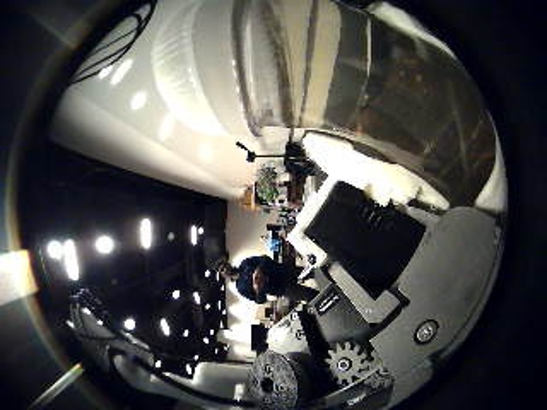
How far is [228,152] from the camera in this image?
4.303ft

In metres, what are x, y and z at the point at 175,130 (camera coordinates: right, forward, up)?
(-0.788, 0.825, 0.583)

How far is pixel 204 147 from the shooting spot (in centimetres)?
117.9

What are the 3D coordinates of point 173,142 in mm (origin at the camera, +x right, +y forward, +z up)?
(-953, 1007, 577)

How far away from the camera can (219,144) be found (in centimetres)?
112.4

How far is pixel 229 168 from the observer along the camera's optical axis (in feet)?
5.971

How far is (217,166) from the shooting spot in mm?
1765

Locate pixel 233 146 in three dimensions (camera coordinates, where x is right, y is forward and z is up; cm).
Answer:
(-36.5, 115.7, 53.2)

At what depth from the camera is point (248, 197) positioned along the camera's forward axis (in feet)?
9.162

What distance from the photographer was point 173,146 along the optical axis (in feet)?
3.522

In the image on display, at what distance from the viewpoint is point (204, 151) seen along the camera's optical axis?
1.252 meters

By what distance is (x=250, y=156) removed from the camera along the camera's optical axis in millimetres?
1125
